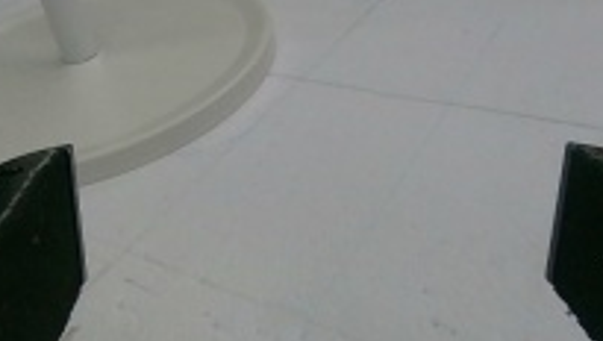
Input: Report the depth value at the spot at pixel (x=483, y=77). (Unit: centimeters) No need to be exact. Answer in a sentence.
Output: The camera sees the spot at pixel (x=483, y=77) at a depth of 28 cm.
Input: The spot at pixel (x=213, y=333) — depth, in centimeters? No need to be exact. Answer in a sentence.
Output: Looking through the camera, the spot at pixel (x=213, y=333) is about 19 cm away.
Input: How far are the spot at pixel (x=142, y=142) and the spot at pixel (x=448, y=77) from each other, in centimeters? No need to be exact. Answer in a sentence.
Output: A straight line from the spot at pixel (x=142, y=142) to the spot at pixel (x=448, y=77) would be 14 cm long.
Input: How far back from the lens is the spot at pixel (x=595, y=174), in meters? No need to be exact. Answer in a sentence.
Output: The spot at pixel (x=595, y=174) lies at roughly 0.10 m from the camera.
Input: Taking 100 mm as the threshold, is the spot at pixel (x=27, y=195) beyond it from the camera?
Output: No.
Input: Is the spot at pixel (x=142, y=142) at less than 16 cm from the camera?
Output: No.
